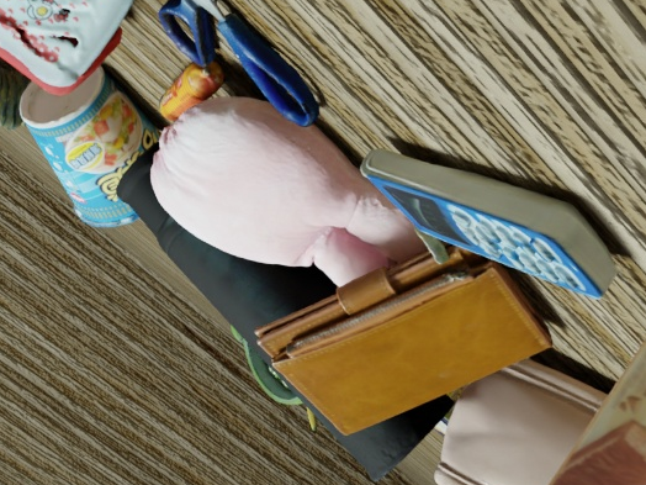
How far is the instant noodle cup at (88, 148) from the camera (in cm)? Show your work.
Opposite edges: (29, 82), (116, 227)
Real span across the line of sight ≈ 13.1 cm
Span in pixels = √((116 − 29)² + (227 − 82)²) = 169 px
Focal length ≈ 1130 px
Depth = focal length × real span ÷ span in pixels = 1130 × 13.1 ÷ 169 = 87.6 cm
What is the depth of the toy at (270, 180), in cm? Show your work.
Opposite edges: (163, 129), (416, 255)
Real span across the line of sight ≈ 15.5 cm
Span in pixels = √((416 − 163)² + (255 − 129)²) = 283 px
Depth = focal length × real span ÷ span in pixels = 1130 × 15.5 ÷ 283 = 61.9 cm
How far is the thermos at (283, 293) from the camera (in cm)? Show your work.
Opposite edges: (133, 162), (416, 446)
Real span across the line of sight ≈ 25.0 cm
Span in pixels = √((416 − 133)² + (446 − 162)²) = 401 px
Depth = focal length × real span ÷ span in pixels = 1130 × 25.0 ÷ 401 = 70.4 cm
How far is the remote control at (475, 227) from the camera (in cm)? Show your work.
Opposite edges: (361, 171), (614, 259)
Real span across the line of sight ≈ 11.6 cm
Span in pixels = √((614 − 361)² + (259 − 171)²) = 268 px
Depth = focal length × real span ÷ span in pixels = 1130 × 11.6 ÷ 268 = 48.9 cm
